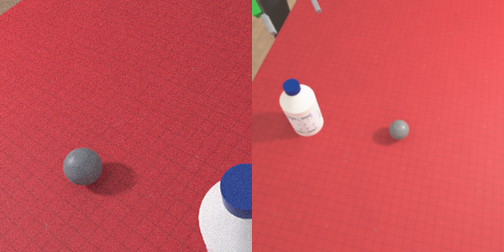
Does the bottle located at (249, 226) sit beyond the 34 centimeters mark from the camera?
no
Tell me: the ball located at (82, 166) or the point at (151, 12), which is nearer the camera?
the ball located at (82, 166)
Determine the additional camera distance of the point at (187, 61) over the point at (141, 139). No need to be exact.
7 centimeters
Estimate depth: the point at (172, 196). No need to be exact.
35 centimeters
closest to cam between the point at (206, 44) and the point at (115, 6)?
the point at (206, 44)
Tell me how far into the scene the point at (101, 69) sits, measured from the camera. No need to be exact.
53 centimeters
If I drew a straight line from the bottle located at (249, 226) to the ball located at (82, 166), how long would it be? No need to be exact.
22 centimeters
